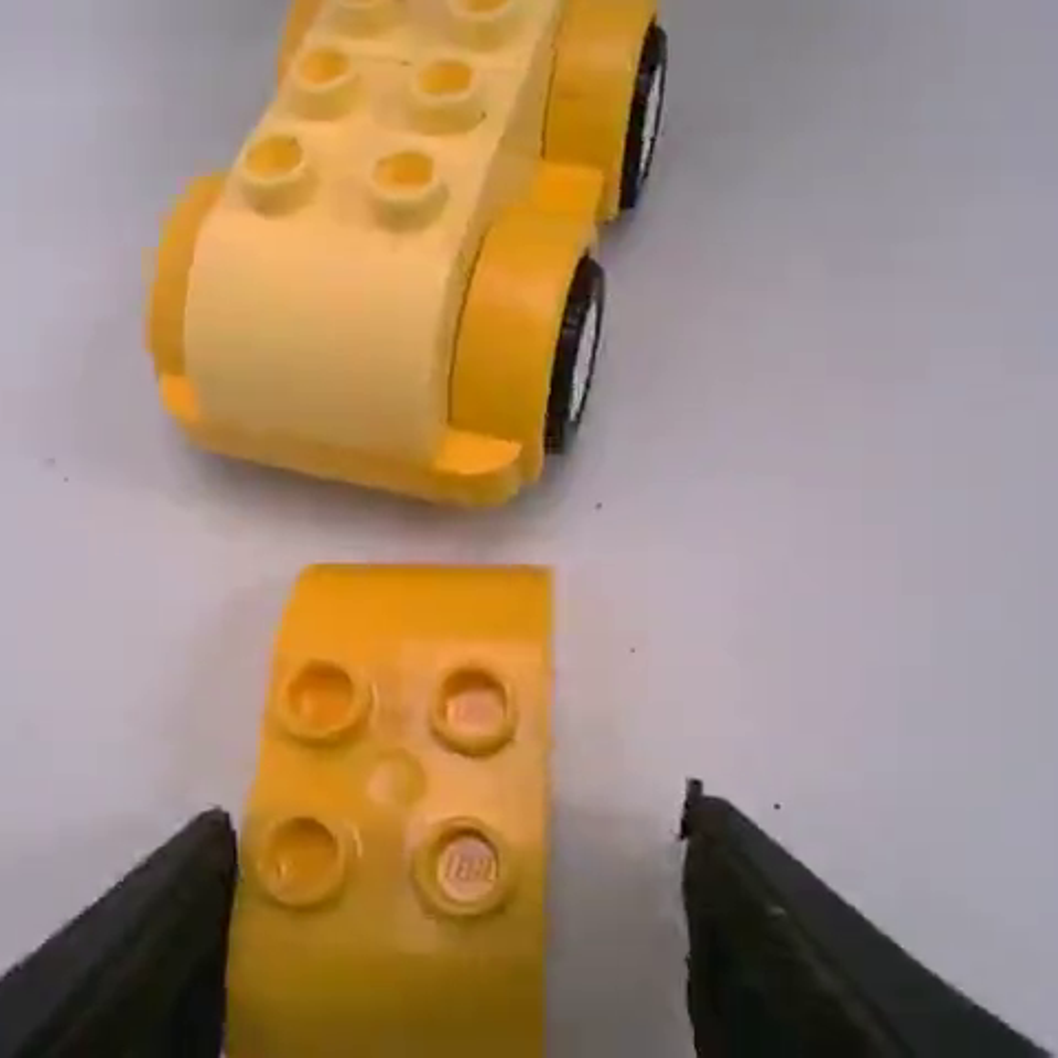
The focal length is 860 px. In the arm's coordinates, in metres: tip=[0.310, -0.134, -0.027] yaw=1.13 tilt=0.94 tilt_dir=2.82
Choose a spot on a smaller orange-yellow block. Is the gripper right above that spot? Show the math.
Smaller orange-yellow block: at (395, 781)
Where the gripper would land: (464, 849)
Offset right in the image ≈ -0.006 m
Offset up in the image ≈ 0.005 m
Image right, in the arm's axes = (cos(yaw), sin(yaw)) = (cos(1.13), sin(1.13)) = (0.427, 0.904)
Image up, in the arm's axes = (-sin(yaw), cos(yaw)) = (-0.904, 0.427)
Move = offset right × image right + offset up × image up = -0.006 × (0.427, 0.904) + 0.005 × (-0.904, 0.427) = (-0.007, -0.003) m
Target = tip + move = (0.310, -0.134) + (-0.007, -0.003) = (0.303, -0.137) m
Distance to move = √((-0.007)² + (-0.003)²) = 0.008 m
Lined up (within 0.02 m)? 0.008 < 0.02, so yes
